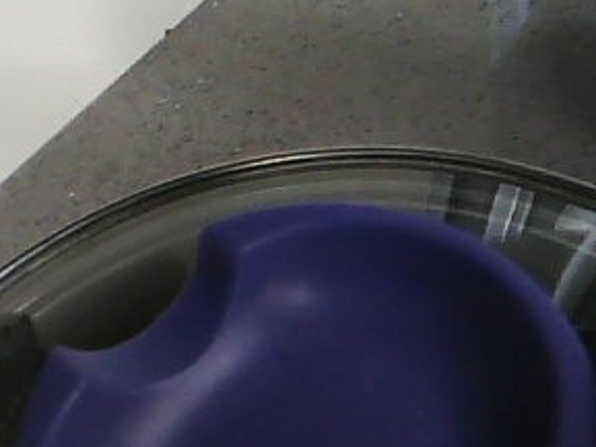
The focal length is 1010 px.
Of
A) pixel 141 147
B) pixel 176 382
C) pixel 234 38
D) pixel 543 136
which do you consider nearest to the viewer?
pixel 176 382

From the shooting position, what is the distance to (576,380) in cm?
9.9

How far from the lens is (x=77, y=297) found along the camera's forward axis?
192 millimetres

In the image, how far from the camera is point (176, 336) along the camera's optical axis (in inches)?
4.46

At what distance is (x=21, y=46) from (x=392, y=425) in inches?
13.85

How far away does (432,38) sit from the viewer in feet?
1.539

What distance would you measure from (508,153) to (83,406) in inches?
12.93

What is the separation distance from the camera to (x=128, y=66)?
19.09 inches

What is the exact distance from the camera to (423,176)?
20.1 centimetres

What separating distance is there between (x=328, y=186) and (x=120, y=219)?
0.136ft

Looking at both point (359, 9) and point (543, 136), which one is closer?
point (543, 136)

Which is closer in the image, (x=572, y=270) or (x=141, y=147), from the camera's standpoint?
(x=572, y=270)

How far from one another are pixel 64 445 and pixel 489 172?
0.383 ft

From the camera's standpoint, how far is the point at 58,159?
1.461ft

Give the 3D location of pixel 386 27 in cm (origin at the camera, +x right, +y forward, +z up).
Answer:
(4.3, 47.9, 9.4)

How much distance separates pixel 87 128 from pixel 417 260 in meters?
0.365

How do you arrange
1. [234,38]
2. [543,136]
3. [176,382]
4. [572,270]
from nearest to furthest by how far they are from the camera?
[176,382] < [572,270] < [543,136] < [234,38]

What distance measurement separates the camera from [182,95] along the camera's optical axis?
1.525 feet

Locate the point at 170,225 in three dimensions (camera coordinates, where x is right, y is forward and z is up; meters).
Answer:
(-0.025, 0.200, 0.000)

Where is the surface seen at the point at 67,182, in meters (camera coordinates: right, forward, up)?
(-0.099, 0.435, 0.018)

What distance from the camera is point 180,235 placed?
19.9 centimetres
